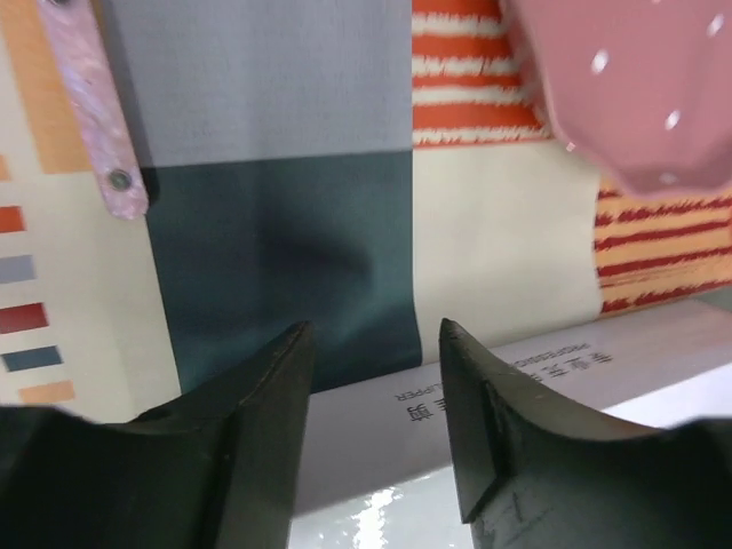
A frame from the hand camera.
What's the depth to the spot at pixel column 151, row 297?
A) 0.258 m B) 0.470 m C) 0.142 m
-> C
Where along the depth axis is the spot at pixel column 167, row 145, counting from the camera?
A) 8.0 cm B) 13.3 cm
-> B
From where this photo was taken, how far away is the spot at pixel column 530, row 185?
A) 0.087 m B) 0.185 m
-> B
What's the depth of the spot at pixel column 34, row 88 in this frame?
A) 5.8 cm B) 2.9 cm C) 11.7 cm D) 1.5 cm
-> C
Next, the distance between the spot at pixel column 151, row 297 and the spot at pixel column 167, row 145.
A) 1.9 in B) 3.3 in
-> A
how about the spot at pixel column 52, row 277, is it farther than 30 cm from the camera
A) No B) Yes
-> A
